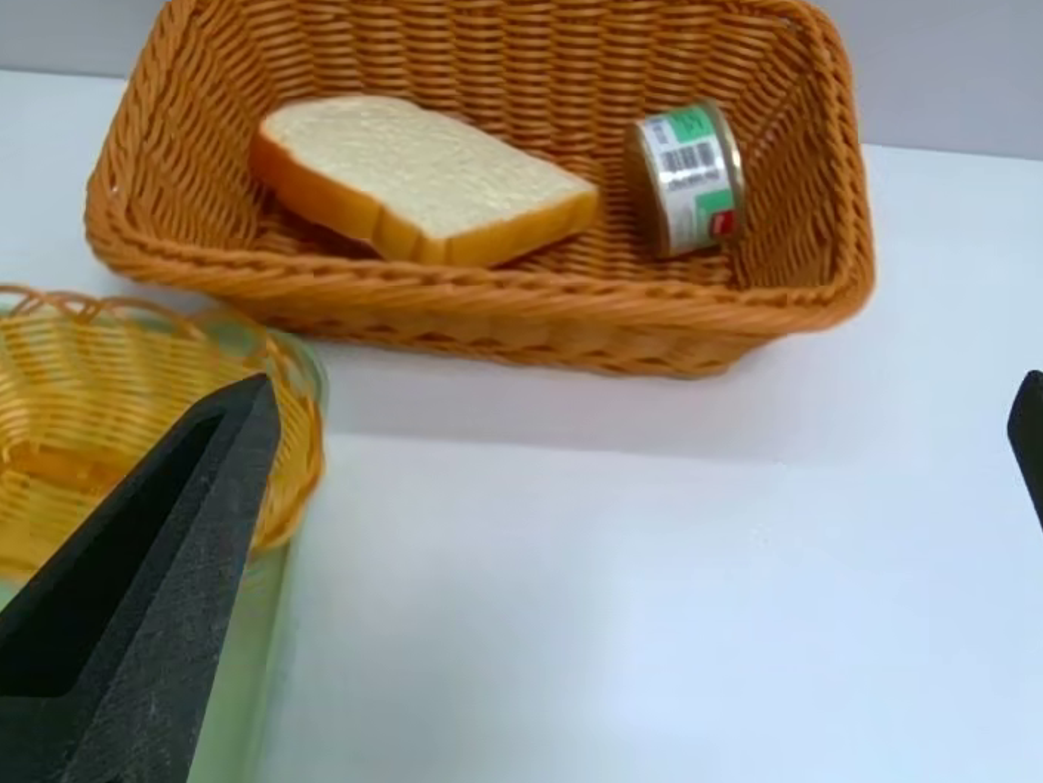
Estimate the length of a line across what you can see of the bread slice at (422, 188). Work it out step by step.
Real size: about 13.4 cm
Opposite edges: (268, 116), (542, 245)
Size in pixels = sqrt((542 - 268)^2 + (245 - 116)^2) = 303 px
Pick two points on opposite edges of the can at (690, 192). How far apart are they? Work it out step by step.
Real size: about 5.9 cm
Opposite edges: (669, 111), (705, 247)
Size in pixels = sqrt((705 - 669)^2 + (247 - 111)^2) = 141 px
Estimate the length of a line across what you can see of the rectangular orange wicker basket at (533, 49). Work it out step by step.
Real size: about 29.2 cm
Opposite edges: (113, 123), (864, 196)
Size in pixels = sqrt((864 - 113)^2 + (196 - 123)^2) = 755 px
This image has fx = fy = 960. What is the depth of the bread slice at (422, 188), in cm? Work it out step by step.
Depth = focal length * real size / size in pixels = 960 * 13.4 / 303 = 42.5 cm
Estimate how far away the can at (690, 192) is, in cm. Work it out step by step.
Depth = focal length * real size / size in pixels = 960 * 5.9 / 141 = 40.2 cm
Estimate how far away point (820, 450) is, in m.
0.42
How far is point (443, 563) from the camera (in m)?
0.38
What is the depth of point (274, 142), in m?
0.40
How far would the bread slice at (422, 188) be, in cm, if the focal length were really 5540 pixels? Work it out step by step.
Depth = focal length * real size / size in pixels = 5540 * 13.4 / 303 = 245.0 cm
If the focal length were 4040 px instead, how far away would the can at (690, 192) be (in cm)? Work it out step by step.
Depth = focal length * real size / size in pixels = 4040 * 5.9 / 141 = 169.0 cm
